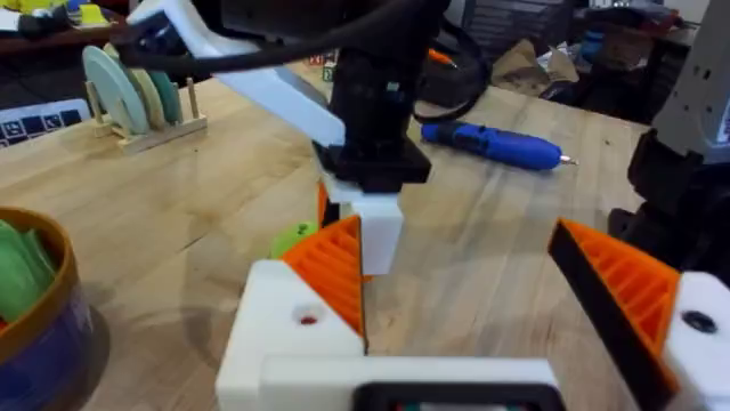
Q: Please report the distance between the lens and the surface at (457,218). Use millimeters. Number only.
A: 496
Q: Please report the distance between the lens and the surface at (514,38). Use millimeters. Number only.
A: 1710
Q: Please report the distance between the lens and the surface at (261,156). Use millimeters. Number only.
A: 566
Q: Please report the distance between the lens and the surface at (89,277). Use millimeters. Number only.
A: 364
Q: Please report the distance between the lens and the surface at (281,393). Use millimeters. Number only.
A: 92
Q: Please report the distance between the lens and the surface at (538,241). Use millimeters. Number only.
A: 475
